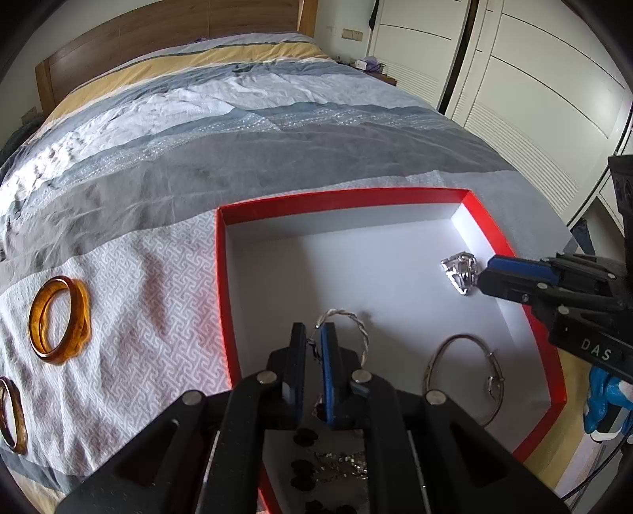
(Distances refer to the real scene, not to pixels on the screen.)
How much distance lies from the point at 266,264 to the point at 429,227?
0.456ft

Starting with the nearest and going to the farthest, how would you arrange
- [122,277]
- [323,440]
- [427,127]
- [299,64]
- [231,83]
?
[323,440] < [122,277] < [427,127] < [231,83] < [299,64]

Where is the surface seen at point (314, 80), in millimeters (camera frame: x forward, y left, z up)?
(513, -3, 497)

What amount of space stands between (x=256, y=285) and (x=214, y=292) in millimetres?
28

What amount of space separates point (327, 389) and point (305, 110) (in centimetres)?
39.5

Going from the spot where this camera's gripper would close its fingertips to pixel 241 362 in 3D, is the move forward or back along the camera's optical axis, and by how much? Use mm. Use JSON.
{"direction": "back", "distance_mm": 27}

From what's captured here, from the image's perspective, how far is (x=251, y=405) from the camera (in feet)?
0.199

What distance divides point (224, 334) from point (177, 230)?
0.114 m

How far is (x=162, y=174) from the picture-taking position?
0.689ft

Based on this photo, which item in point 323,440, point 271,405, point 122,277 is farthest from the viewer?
point 122,277

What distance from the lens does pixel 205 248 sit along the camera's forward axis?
16.1cm

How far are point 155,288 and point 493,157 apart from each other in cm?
56.7

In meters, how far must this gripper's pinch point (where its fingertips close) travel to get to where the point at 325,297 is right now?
0.024

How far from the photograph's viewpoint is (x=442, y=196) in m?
0.175

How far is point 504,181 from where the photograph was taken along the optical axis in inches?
11.54

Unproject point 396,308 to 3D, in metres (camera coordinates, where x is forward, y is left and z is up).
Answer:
(0.149, -0.054, -0.028)

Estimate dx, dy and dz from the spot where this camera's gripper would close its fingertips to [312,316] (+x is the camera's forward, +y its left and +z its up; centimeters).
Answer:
(0.9, 0.0, 0.5)

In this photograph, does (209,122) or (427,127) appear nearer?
(209,122)

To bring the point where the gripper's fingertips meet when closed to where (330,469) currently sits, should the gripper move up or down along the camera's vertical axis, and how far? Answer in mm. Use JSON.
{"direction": "down", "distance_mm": 70}

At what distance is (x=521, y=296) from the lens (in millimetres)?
106

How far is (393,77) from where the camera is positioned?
122.1 cm

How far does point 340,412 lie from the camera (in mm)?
63

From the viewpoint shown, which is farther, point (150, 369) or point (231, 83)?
point (231, 83)

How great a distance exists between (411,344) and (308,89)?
531mm

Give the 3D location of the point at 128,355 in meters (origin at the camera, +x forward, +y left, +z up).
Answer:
(0.110, 0.114, -0.055)

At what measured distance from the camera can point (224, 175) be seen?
0.688ft

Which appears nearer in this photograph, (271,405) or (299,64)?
(271,405)
